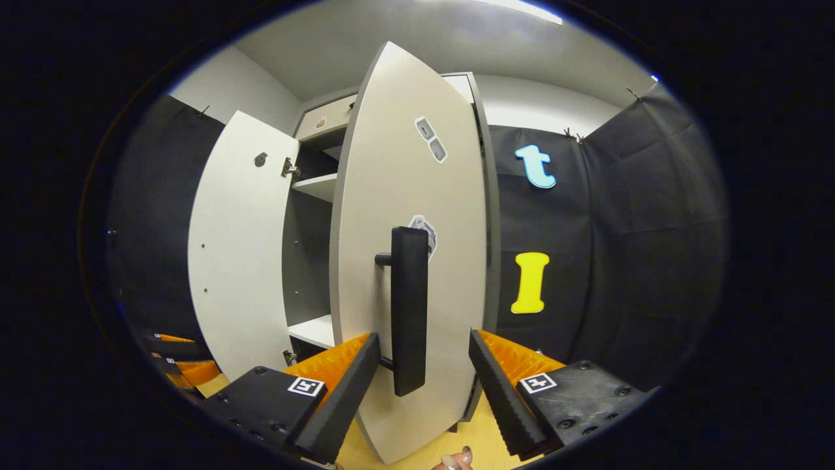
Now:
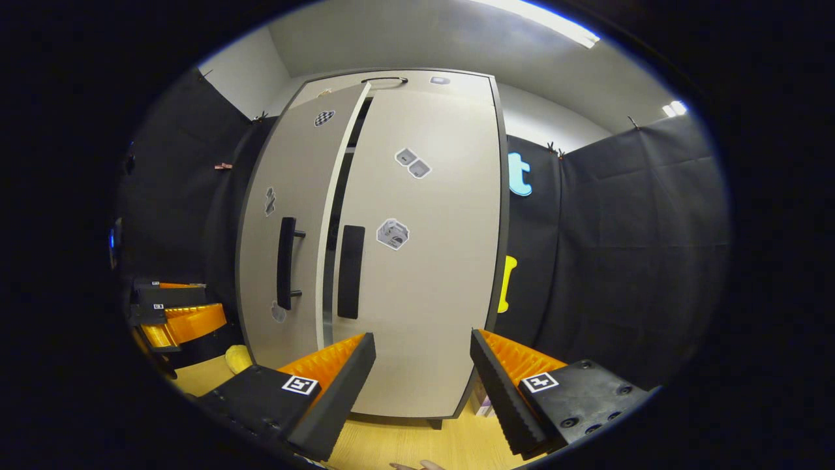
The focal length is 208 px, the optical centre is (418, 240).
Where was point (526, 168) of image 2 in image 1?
[546, 159]
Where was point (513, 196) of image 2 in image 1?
[538, 189]
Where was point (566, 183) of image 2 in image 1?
[591, 169]
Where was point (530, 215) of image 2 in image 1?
[558, 207]
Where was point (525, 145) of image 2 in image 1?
[542, 136]
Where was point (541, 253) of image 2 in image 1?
[574, 246]
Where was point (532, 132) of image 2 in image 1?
[549, 121]
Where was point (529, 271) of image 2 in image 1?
[564, 267]
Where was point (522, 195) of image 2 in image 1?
[546, 187]
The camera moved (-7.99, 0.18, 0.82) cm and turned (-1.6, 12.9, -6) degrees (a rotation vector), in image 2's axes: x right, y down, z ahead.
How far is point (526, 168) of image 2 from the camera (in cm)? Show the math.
Match in image 1: (546, 159)
Lens distortion: too large to triangulate
Estimated depth ~ 96.2 cm
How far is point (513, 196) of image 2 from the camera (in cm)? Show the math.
Match in image 1: (538, 189)
Lens distortion: too large to triangulate
Estimated depth ~ 94.8 cm
